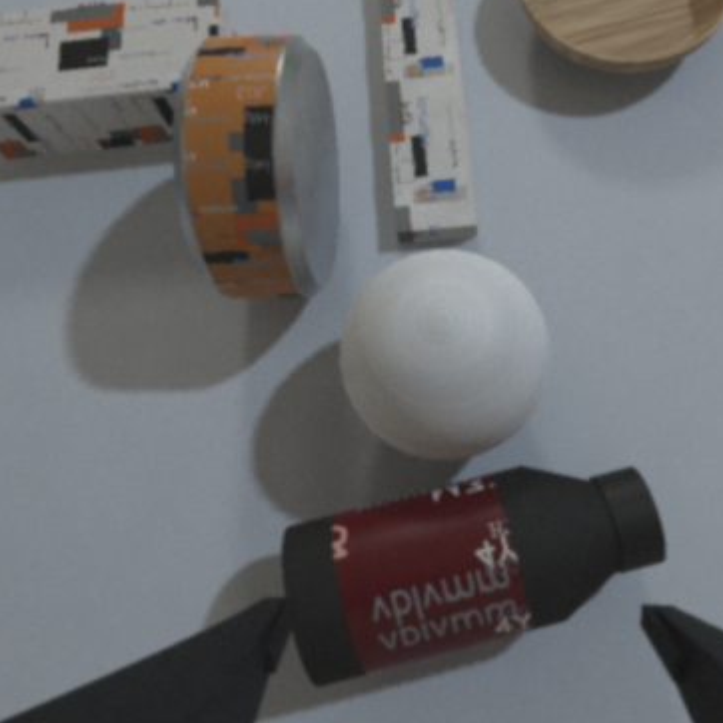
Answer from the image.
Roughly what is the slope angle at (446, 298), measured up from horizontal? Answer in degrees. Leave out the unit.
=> 12
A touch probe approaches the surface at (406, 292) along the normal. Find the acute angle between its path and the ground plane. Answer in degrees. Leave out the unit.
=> 64
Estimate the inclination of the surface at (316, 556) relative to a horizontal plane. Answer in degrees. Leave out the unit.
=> 29
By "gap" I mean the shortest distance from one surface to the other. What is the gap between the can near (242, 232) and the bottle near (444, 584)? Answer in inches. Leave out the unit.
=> 3
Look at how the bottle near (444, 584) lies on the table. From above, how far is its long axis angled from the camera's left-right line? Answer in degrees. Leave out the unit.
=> 13
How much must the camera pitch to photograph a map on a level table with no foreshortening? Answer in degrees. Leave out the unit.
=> 17
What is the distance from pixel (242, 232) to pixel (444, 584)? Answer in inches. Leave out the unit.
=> 5
